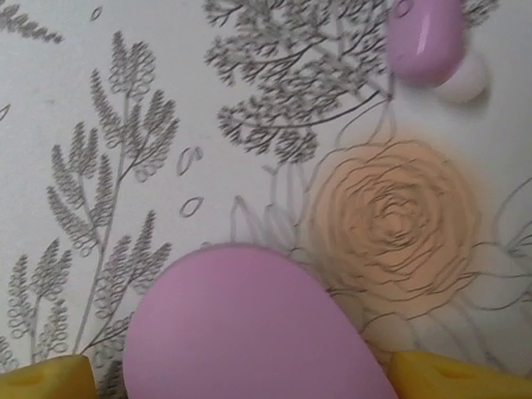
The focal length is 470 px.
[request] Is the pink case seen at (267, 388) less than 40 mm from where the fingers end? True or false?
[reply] true
